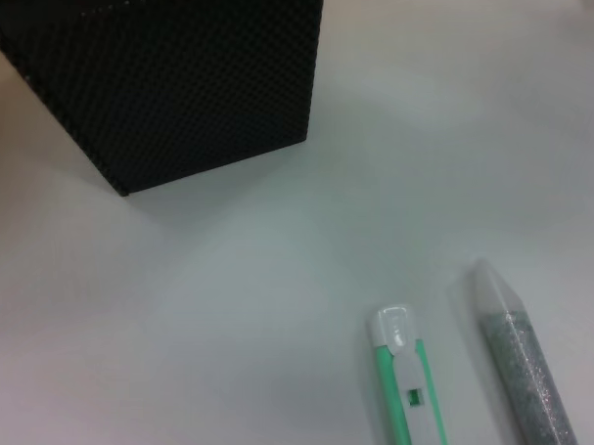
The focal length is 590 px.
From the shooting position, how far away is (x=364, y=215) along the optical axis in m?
0.210

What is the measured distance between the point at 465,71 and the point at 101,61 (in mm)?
142

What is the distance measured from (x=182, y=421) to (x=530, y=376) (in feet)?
0.357

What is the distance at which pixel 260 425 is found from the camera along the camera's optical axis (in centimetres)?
18.7

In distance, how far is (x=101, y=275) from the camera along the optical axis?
0.201 metres

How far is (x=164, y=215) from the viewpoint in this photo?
0.208 metres

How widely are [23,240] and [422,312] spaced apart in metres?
0.137

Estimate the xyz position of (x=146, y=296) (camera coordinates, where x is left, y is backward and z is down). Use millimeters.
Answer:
(50, -199, 25)

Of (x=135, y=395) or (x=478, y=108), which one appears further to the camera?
(x=478, y=108)

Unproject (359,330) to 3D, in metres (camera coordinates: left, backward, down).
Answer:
(-0.021, -0.197, 0.036)

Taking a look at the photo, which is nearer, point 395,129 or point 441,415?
point 441,415

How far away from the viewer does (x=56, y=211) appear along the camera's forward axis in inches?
8.16

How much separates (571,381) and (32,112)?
0.678 ft

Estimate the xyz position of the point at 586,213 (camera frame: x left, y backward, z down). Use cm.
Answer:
(-10.1, -21.2, -0.3)

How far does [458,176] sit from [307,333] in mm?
78

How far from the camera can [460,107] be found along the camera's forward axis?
0.730 ft

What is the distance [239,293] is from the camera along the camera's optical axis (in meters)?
0.200

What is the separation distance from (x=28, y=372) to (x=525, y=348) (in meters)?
0.157

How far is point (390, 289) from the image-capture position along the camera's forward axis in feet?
0.663

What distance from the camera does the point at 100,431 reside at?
186 mm
